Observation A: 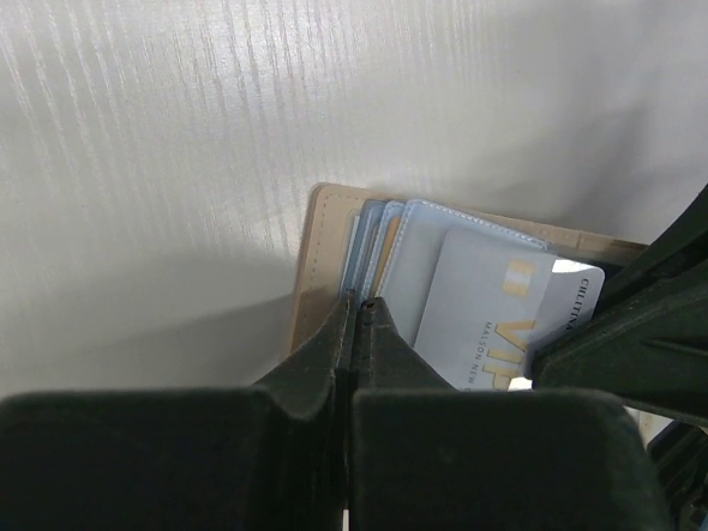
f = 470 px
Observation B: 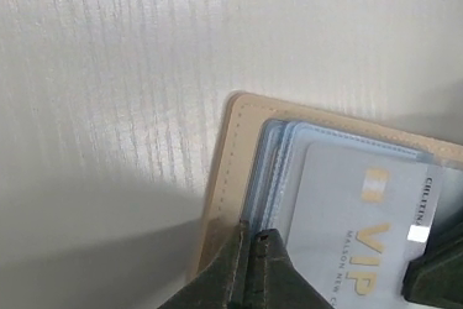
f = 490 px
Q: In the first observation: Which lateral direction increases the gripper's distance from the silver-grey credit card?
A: Left.
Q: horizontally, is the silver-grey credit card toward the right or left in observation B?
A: Right.
